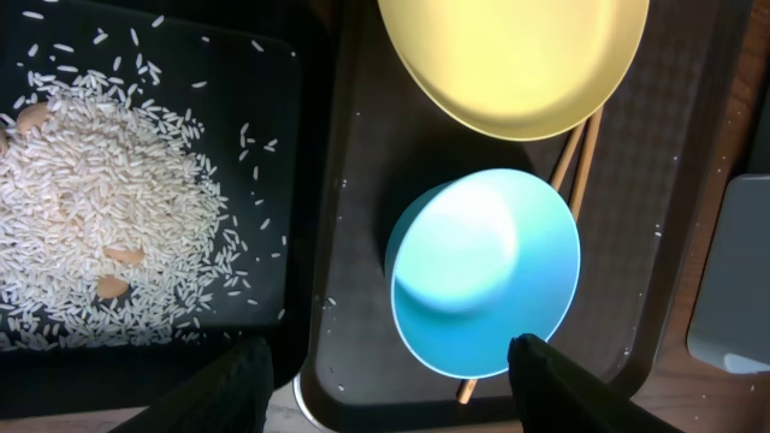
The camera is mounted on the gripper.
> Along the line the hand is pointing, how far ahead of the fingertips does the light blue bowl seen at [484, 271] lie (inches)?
5.9
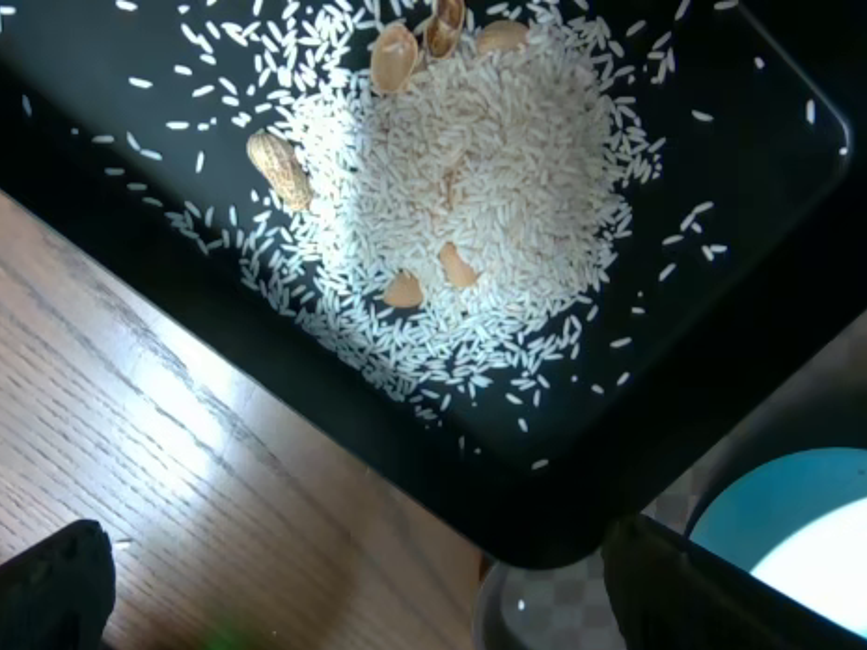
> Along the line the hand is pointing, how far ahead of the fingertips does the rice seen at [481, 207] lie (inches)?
4.8
